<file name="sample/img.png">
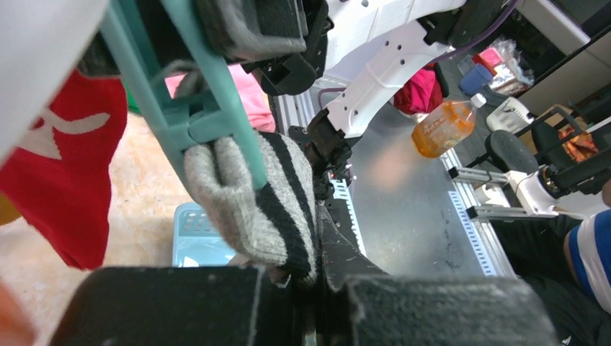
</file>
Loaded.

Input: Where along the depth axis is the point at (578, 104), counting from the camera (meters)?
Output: 3.38m.
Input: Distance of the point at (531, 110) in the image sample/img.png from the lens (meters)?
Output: 3.65m.
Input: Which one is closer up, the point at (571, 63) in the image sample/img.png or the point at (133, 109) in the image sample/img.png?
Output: The point at (133, 109) in the image sample/img.png.
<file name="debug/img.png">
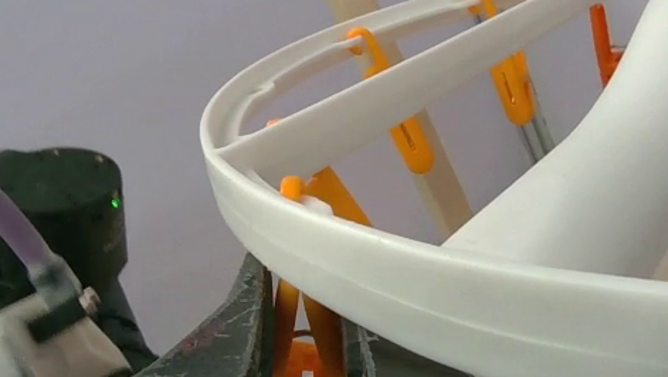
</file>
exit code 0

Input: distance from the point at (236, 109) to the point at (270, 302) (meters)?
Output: 0.09m.
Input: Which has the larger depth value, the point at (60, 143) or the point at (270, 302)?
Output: The point at (60, 143).
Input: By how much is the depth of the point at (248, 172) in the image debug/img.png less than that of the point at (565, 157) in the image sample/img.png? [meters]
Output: 2.11m.
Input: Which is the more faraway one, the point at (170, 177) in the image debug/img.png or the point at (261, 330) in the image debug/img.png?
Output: The point at (170, 177) in the image debug/img.png.
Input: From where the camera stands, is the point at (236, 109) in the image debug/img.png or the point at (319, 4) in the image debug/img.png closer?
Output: The point at (236, 109) in the image debug/img.png.
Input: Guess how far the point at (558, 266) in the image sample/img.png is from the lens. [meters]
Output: 0.97m.
